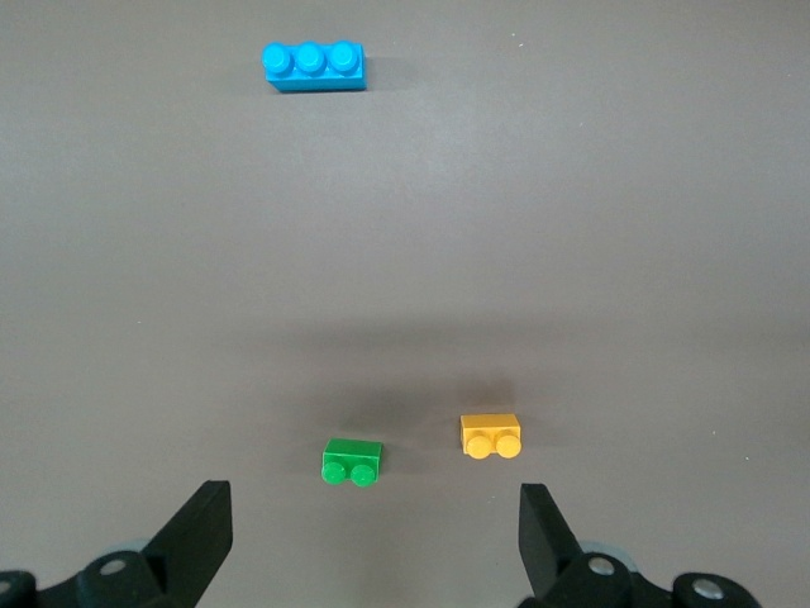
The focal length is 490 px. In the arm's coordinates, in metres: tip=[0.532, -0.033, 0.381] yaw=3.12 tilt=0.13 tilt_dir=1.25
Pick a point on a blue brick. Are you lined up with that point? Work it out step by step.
Blue brick: at (313, 63)
Going straight down, the gripper lands at: (412, 293)
Gap right in the picture ≈ -0.089 m
Gap up in the picture ≈ 0.227 m
Picture right, in the arm's axes = (cos(yaw), sin(yaw)) = (cos(3.12), sin(3.12)) = (-1.000, 0.022)
Picture up, in the arm's axes = (-sin(yaw), cos(yaw)) = (-0.022, -1.000)
Move = gap right × picture right + gap up × picture up = -0.089 × (-1.000, 0.022) + 0.227 × (-0.022, -1.000) = (0.084, -0.229) m
Target = tip + move = (0.532, -0.033) + (0.084, -0.229) = (0.616, -0.262) m
Distance to move = √(0.084² + (-0.229)²) = 0.244 m
Lined up (within 0.02 m)? 0.244 ≥ 0.02, so no
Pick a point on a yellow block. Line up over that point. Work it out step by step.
Yellow block: at (490, 435)
Going straight down, the gripper lands at: (412, 293)
Gap right in the picture ≈ 0.083 m
Gap up in the picture ≈ -0.148 m
Picture right, in the arm's axes = (cos(yaw), sin(yaw)) = (cos(3.12), sin(3.12)) = (-1.000, 0.022)
Picture up, in the arm's axes = (-sin(yaw), cos(yaw)) = (-0.022, -1.000)
Move = gap right × picture right + gap up × picture up = 0.083 × (-1.000, 0.022) + (-0.148) × (-0.022, -1.000) = (-0.080, 0.150) m
Target = tip + move = (0.532, -0.033) + (-0.080, 0.150) = (0.452, 0.117) m
Distance to move = √((-0.080)² + 0.150²) = 0.170 m
Already lined up (within 0.02 m)? 0.170 ≥ 0.02, so no
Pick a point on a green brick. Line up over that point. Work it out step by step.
Green brick: at (352, 461)
Going straight down, the gripper lands at: (412, 293)
Gap right in the picture ≈ -0.067 m
Gap up in the picture ≈ -0.177 m
Picture right, in the arm's axes = (cos(yaw), sin(yaw)) = (cos(3.12), sin(3.12)) = (-1.000, 0.022)
Picture up, in the arm's axes = (-sin(yaw), cos(yaw)) = (-0.022, -1.000)
Move = gap right × picture right + gap up × picture up = -0.067 × (-1.000, 0.022) + (-0.177) × (-0.022, -1.000) = (0.071, 0.176) m
Target = tip + move = (0.532, -0.033) + (0.071, 0.176) = (0.603, 0.143) m
Distance to move = √(0.071² + 0.176²) = 0.190 m
Already lined up (within 0.02 m)? 0.190 ≥ 0.02, so no
